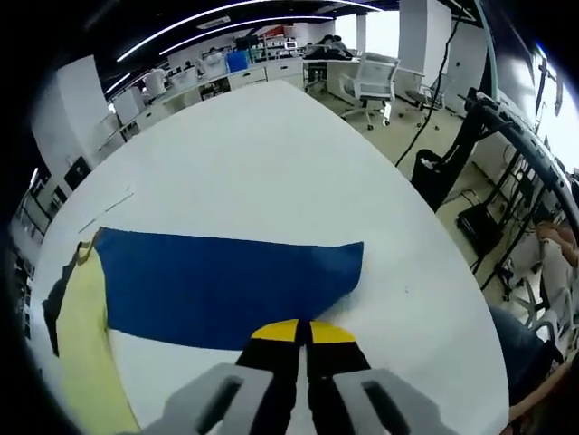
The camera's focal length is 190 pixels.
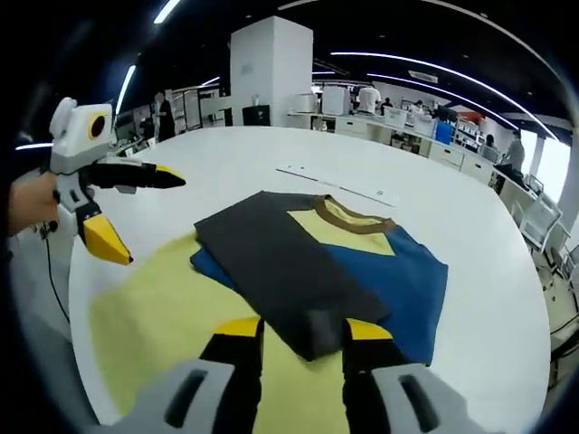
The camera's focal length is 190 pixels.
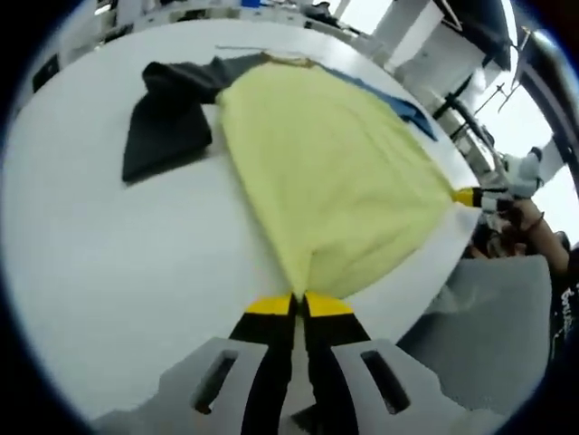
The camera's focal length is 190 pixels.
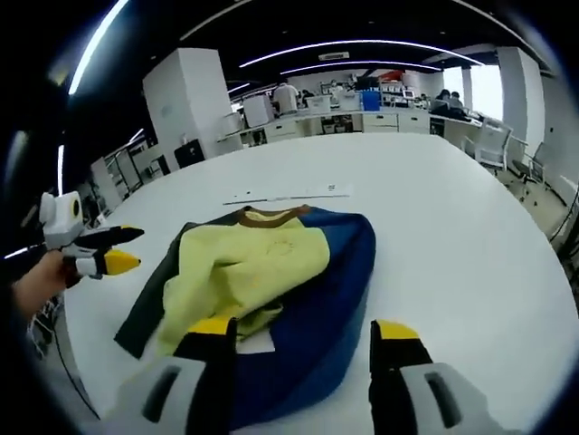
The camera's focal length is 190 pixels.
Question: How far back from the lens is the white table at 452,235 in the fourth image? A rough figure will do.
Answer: 21 cm.

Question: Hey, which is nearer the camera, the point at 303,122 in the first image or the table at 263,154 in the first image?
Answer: The table at 263,154 in the first image.

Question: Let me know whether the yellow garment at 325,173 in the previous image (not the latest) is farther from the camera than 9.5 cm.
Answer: Yes.

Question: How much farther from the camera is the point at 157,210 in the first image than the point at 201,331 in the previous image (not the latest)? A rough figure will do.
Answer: 15 cm.

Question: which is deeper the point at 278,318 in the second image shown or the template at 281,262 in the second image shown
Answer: The template at 281,262 in the second image shown.

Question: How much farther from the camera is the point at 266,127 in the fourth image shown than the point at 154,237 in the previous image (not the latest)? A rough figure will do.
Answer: 188 cm.

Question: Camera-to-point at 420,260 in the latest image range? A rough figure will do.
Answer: 20 cm.

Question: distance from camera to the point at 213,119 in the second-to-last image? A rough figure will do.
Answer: 17 cm.

